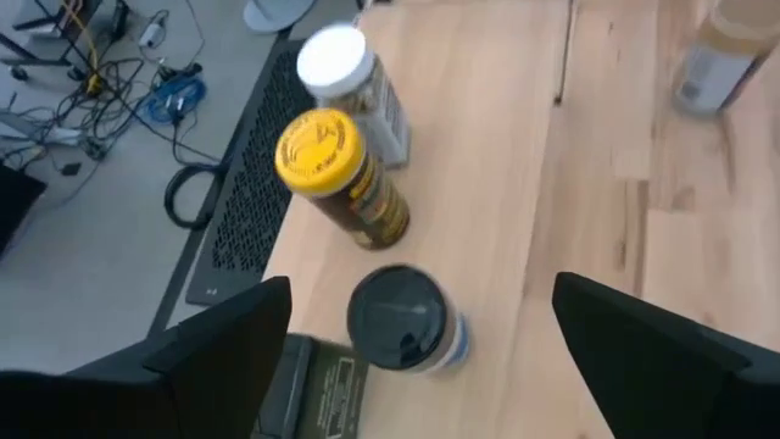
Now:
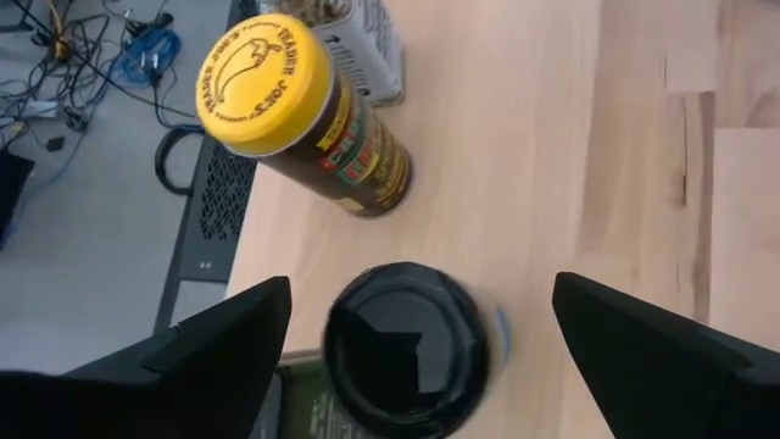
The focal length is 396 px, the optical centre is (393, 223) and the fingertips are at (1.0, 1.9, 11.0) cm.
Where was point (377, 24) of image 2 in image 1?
[393, 116]
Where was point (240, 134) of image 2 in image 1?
[303, 183]
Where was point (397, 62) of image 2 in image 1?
[405, 141]
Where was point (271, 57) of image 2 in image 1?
[329, 137]
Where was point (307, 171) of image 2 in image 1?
[339, 210]
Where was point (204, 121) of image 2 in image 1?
[280, 171]
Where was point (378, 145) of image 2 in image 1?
[387, 197]
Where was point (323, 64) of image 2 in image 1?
[360, 144]
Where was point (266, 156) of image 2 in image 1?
[316, 198]
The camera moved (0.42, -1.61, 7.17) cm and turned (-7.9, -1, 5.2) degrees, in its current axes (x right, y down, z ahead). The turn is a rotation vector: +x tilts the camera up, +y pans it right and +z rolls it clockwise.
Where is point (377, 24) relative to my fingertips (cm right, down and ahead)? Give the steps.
Same point in image 1: (393, 116)
Lens distortion: small
Corrected for the turn = (393, 116) rotated by (7.9, 1, -5.2) degrees = (387, 55)
Disparity in y = 55 - 24 = 31 px
Pixels from centre = 55 - 223 = -168 px
Depth = (focal length * move down - pixels from centre * move ahead) / disparity = (396 * (-1.61) - (-168) * 7.17) / 31 = (-637.56 - (-1204.56)) / 31 = 567 / 31 = 18.3 cm
Right of the camera = (x - centre x) * depth / focal length = (377 - 393) * 18.3 / 396 = -0.7 cm
Down from the camera = (y - centre y) * depth / focal length = (24 - 223) * 18.3 / 396 = -9.2 cm
From the fingertips = (right, down, depth) - fingertips = (-0.7, -9.2, 18.3) - (1.0, 1.9, 11.0) = (-1.7, -11.1, 7.3) cm
Between the fingers? no
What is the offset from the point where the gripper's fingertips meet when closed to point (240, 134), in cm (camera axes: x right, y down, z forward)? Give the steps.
Same point in image 1: (303, 183)
Lens distortion: small
Corrected for the turn = (303, 183) rotated by (7.9, 1, -5.2) degrees = (302, 135)
Disparity in x = 302 - 240 = 62 px
Pixels from centre = 302 - 393 = -91 px
Depth = (focal length * move right - pixels from centre * move ahead) / disparity = (396 * 0.42 - (-91) * 7.17) / 62 = (166.32 - (-652.47)) / 62 = 818.79 / 62 = 13.2 cm
Right of the camera = (x - centre x) * depth / focal length = (240 - 393) * 13.2 / 396 = -5.1 cm
Down from the camera = (y - centre y) * depth / focal length = (134 - 223) * 13.2 / 396 = -3.0 cm
From the fingertips = (right, down, depth) - fingertips = (-5.1, -3.0, 13.2) - (1.0, 1.9, 11.0) = (-6.1, -4.9, 2.2) cm
Between the fingers? no
